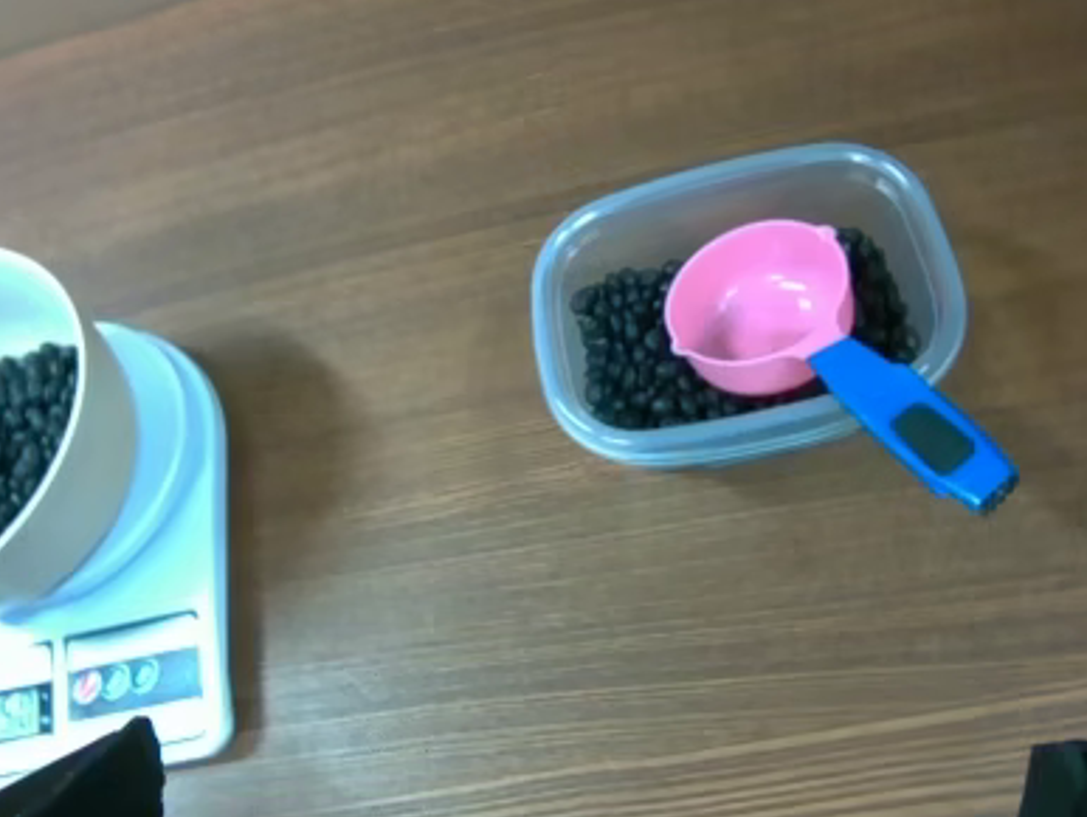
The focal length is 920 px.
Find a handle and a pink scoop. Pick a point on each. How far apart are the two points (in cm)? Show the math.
Handle: at (930, 435), depth ~ 29.4 cm
Pink scoop: at (761, 291), depth ~ 39.0 cm
Gap in the image plane ~ 7.3 cm
Depth gap = 39.0 - 29.4 = 9.6 cm
Straight-line distance = sqrt(gap in the image plane**2 + depth gap**2) = sqrt(7.3**2 + 9.6**2) = 12.1 cm
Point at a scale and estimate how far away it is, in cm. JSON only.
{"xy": [35, 677], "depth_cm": 40.6}
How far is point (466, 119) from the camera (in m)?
0.503
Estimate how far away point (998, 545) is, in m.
0.368
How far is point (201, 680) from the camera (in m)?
0.391
